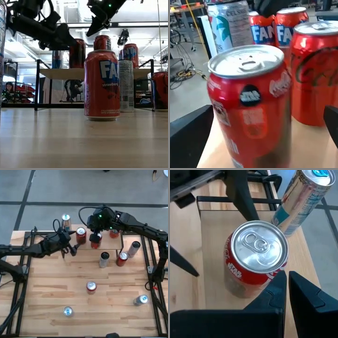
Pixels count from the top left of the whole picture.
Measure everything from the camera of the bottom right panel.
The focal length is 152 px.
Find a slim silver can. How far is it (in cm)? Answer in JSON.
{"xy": [302, 200], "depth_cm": 21.5}
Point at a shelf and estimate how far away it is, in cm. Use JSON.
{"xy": [211, 240], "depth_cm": 25.8}
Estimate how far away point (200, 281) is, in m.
0.360
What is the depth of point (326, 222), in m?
1.825
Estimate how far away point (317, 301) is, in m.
0.064
